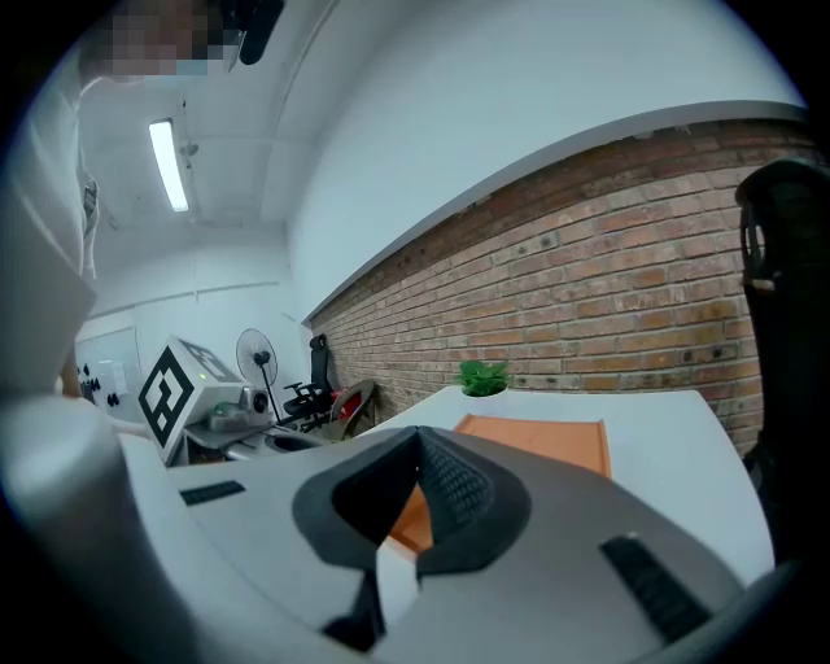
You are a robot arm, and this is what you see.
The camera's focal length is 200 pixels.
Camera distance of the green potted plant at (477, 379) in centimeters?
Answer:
41.6
